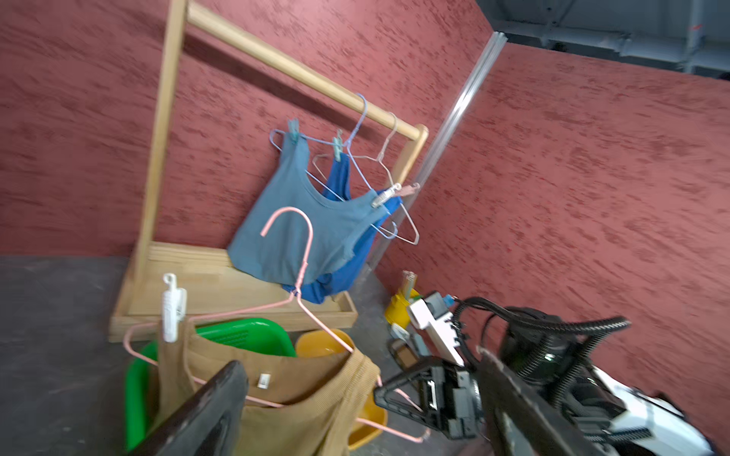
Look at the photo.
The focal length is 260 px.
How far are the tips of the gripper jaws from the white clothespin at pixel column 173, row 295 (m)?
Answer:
~0.28 metres
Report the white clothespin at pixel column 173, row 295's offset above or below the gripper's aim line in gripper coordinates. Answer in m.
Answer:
down by 0.10 metres
